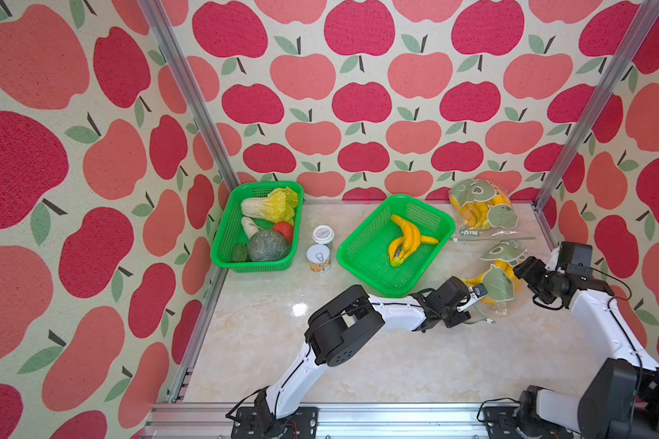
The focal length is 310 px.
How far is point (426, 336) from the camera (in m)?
0.900
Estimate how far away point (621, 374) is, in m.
0.416
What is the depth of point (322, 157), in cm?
112.5
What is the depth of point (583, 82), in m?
0.912
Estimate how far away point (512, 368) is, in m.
0.844
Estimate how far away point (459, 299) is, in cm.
76.0
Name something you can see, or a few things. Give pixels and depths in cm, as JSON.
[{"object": "green basket with vegetables", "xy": [259, 227], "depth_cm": 111.1}, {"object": "green pepper toy", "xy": [240, 252], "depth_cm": 101.5}, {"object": "red tomato toy", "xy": [283, 227], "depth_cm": 106.6}, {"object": "napa cabbage toy", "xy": [280, 205], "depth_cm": 108.6}, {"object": "white lidded cup", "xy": [323, 235], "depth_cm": 104.8}, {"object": "green netted melon", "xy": [266, 245], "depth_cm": 96.0}]
